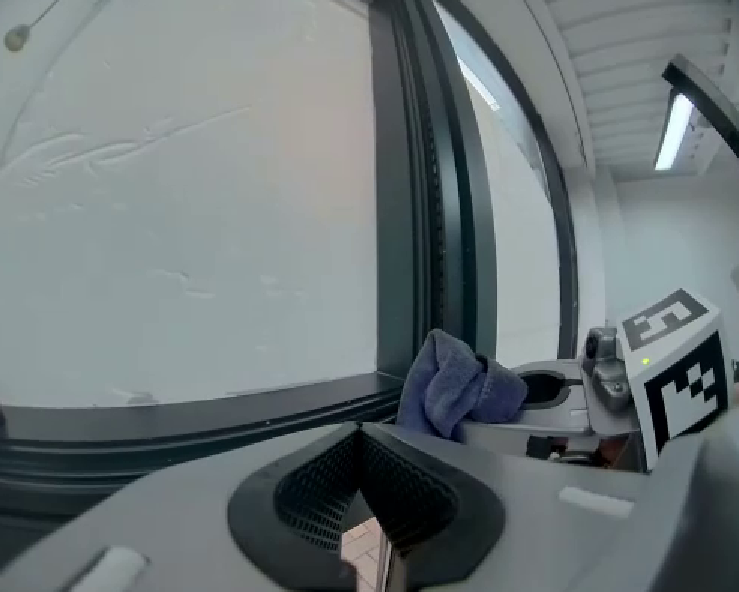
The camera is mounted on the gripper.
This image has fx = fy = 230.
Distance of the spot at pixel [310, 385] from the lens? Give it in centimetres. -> Approximately 20.3 centimetres.
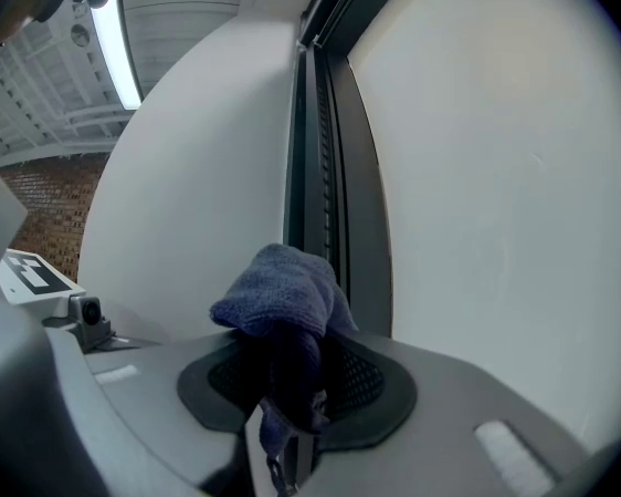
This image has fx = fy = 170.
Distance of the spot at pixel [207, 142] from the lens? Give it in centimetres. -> Approximately 19.4 centimetres.
